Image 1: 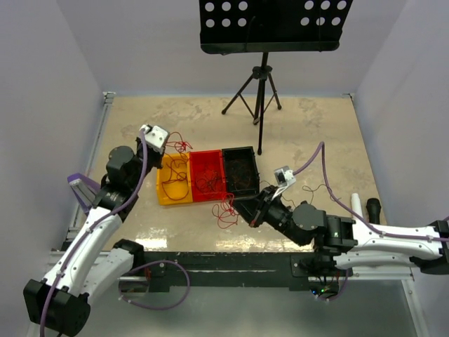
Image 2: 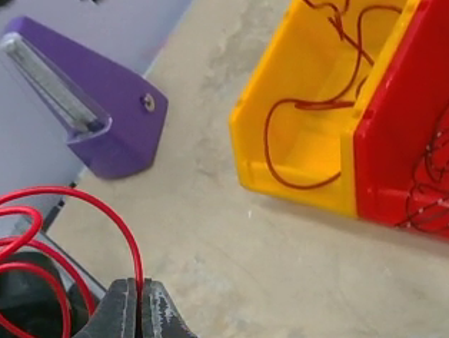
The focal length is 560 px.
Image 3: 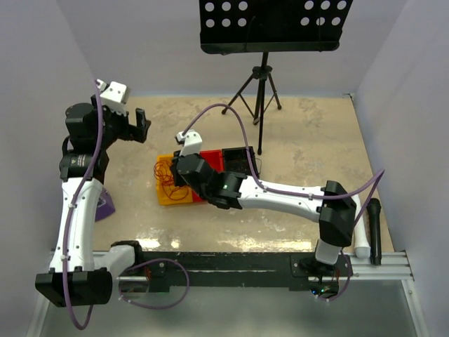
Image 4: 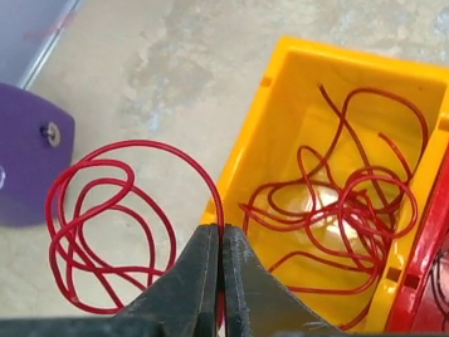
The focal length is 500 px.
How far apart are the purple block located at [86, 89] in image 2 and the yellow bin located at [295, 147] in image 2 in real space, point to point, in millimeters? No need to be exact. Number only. 231
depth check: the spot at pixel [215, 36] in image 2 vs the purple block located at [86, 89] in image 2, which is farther spot at pixel [215, 36] in image 2
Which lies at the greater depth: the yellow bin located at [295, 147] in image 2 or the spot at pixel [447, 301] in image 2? yellow bin located at [295, 147] in image 2
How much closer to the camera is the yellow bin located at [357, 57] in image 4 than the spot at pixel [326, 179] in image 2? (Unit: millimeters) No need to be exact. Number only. 132
